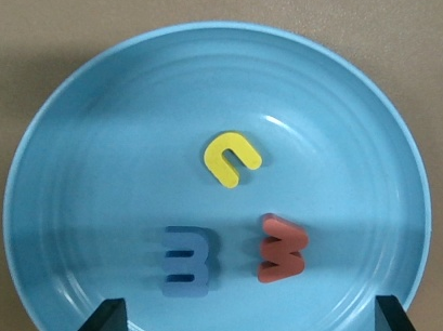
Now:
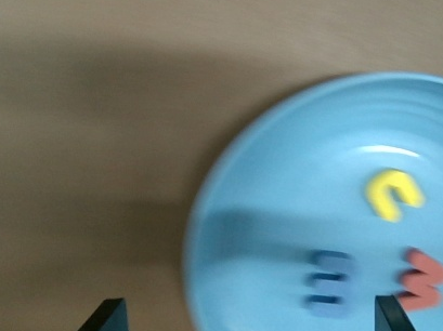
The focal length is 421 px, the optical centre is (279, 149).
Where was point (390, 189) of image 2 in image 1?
[227, 153]
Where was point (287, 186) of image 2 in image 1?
[113, 163]
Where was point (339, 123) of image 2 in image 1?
[153, 88]
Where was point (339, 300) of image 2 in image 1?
[192, 277]
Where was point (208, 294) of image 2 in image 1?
[42, 287]
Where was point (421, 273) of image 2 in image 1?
[278, 240]
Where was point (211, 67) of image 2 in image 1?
[9, 44]
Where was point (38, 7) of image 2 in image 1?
out of view
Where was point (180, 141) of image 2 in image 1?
out of view
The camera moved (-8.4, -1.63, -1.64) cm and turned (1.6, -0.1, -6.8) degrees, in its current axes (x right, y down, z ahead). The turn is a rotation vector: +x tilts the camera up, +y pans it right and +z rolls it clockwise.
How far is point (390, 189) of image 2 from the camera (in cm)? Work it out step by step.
In image 1: (227, 153)
Lens distortion: small
With the camera's turn undone = (227, 153) rotated by (-1.6, 0.1, 6.8) degrees = (227, 159)
Disparity in x = 227 - 390 = -163 px
Pixels from centre = 227 - 279 = -52 px
Depth = (focal length * move right - pixels from centre * move ahead) / disparity = (421 * (-8.4) - (-52) * (-1.64)) / (-163) = (-3536.4 - 85.28) / (-163) = -3621.68 / (-163) = 22.2 cm
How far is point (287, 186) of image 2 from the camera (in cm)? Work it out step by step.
In image 1: (113, 163)
Lens distortion: small
With the camera's turn undone = (113, 163) rotated by (-1.6, 0.1, 6.8) degrees = (113, 155)
Disparity in x = 113 - 287 = -174 px
Pixels from centre = 113 - 279 = -166 px
Depth = (focal length * move right - pixels from centre * move ahead) / disparity = (421 * (-8.4) - (-166) * (-1.64)) / (-174) = (-3536.4 - 272.24) / (-174) = -3808.64 / (-174) = 21.9 cm
